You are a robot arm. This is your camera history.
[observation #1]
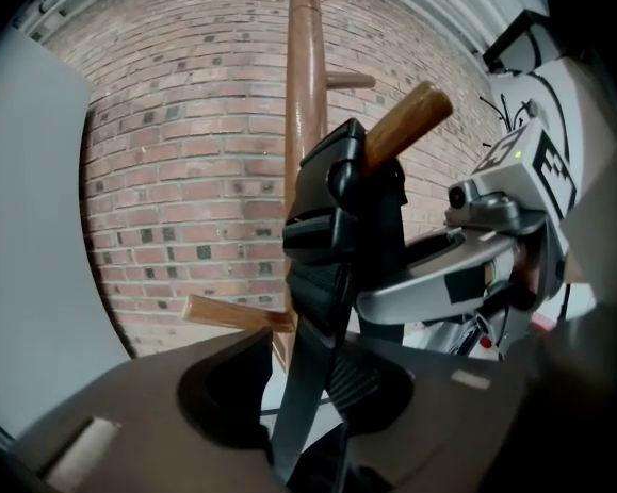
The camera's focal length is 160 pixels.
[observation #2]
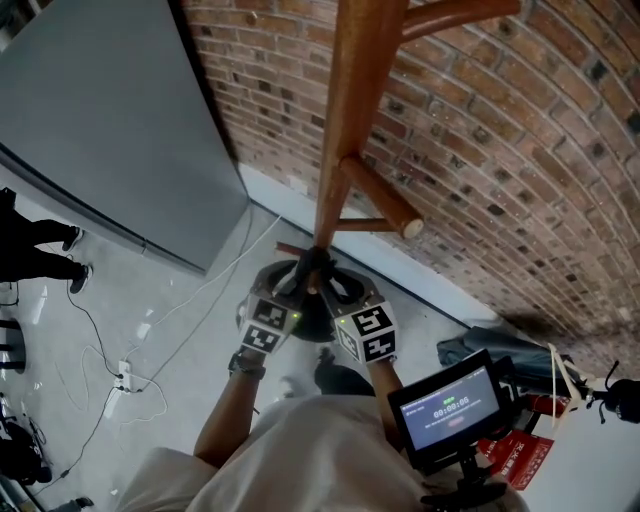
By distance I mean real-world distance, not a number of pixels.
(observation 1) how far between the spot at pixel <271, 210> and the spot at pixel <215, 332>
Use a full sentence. distance from the spot at pixel <271, 210> to the spot at pixel <215, 332> is roughly 469mm
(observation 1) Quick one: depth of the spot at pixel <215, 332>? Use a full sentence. The spot at pixel <215, 332> lies at roughly 473mm from the camera.
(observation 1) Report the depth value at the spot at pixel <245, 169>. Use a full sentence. The camera is separated from the spot at pixel <245, 169> by 384mm.
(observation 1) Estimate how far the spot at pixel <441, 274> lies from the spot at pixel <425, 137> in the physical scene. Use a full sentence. Going straight from the spot at pixel <425, 137> to the spot at pixel <441, 274> covers 774mm.
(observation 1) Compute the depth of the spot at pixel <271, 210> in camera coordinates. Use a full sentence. The image puts the spot at pixel <271, 210> at a depth of 431mm.
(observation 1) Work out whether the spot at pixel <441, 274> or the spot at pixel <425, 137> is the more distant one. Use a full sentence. Given the spot at pixel <441, 274> and the spot at pixel <425, 137>, the farther one from the lens is the spot at pixel <425, 137>.
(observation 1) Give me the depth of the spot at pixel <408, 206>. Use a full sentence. The spot at pixel <408, 206> lies at roughly 566mm from the camera.
